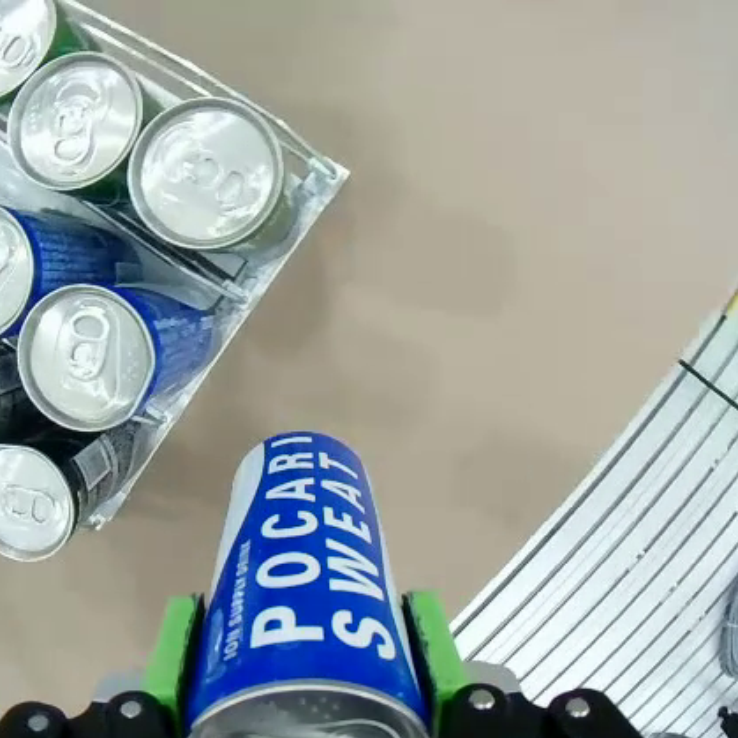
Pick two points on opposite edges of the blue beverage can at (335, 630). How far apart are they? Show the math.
True span ≈ 4.2 cm
Endpoints: (205, 622), (407, 635)
Span in pixels = √((407 - 205)² + (635 - 622)²) = 202 px
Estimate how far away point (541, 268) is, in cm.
33.7
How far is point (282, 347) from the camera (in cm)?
35.2
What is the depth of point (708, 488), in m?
0.500
